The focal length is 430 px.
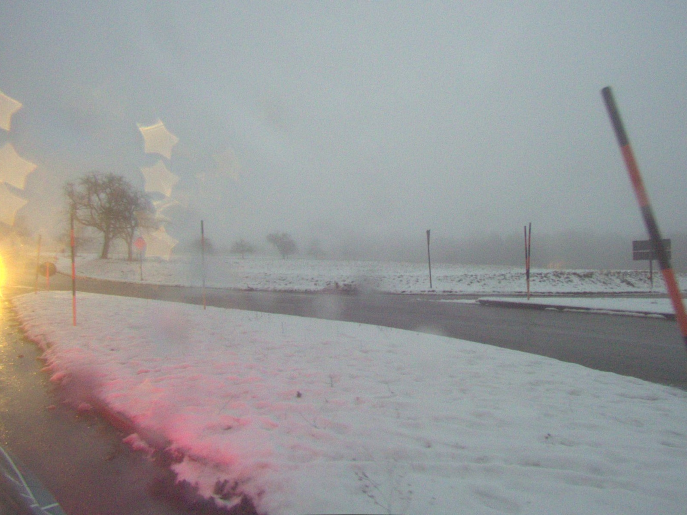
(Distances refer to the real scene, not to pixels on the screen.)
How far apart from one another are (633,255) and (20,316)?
33.3 m

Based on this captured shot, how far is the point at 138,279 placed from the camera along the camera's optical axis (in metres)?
31.7

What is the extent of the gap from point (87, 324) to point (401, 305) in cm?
829

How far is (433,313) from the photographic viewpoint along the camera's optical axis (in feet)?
36.4

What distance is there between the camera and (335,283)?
77.4 ft

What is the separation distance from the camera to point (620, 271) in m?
32.7

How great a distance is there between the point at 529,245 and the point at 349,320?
627cm

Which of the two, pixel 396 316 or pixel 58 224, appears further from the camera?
pixel 58 224

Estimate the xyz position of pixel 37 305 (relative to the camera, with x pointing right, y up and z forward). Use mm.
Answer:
(-9223, -1415, 13219)

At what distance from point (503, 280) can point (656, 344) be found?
55.0ft

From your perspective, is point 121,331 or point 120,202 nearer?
point 121,331

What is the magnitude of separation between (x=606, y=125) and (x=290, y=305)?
39.4 feet

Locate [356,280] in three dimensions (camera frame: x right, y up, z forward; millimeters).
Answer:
(735, -1243, 23549)

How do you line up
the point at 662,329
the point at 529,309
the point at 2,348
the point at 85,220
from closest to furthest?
1. the point at 2,348
2. the point at 662,329
3. the point at 529,309
4. the point at 85,220

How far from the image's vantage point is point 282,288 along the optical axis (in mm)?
21383

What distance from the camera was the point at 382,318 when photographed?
33.9 ft

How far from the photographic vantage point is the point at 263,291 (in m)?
21.4

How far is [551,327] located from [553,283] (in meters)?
17.0

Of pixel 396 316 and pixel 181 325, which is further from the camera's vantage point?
pixel 396 316

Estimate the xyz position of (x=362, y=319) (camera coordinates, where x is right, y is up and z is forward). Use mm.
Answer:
(449, -1434, 10153)

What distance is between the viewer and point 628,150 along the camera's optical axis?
7.14 feet

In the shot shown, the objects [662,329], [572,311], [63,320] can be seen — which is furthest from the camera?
[572,311]

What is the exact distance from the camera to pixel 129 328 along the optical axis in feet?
27.6
